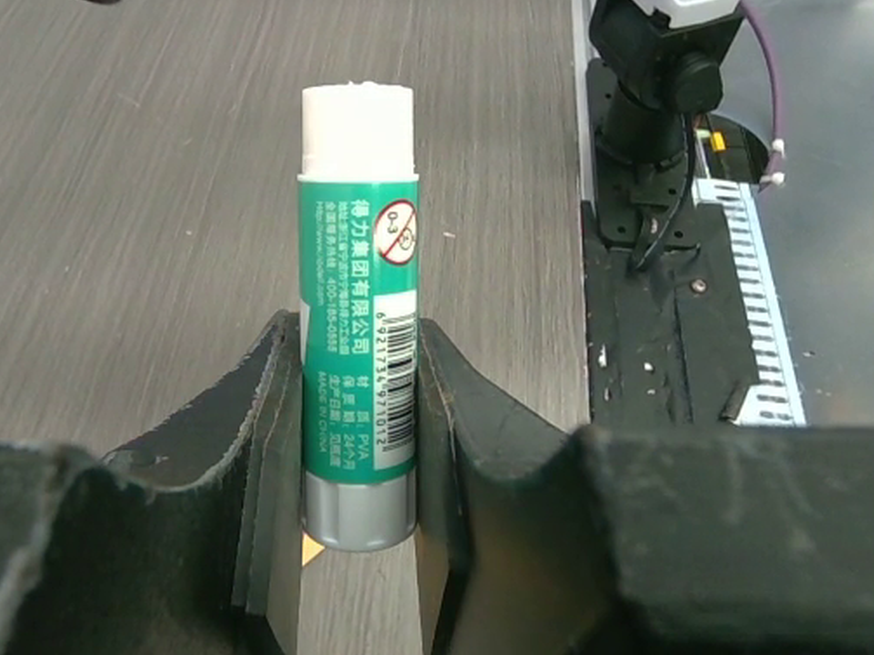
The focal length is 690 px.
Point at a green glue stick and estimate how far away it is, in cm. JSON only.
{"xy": [358, 183], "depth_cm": 10.1}
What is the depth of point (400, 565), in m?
0.37
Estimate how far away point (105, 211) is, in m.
0.53
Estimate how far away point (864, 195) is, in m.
0.51
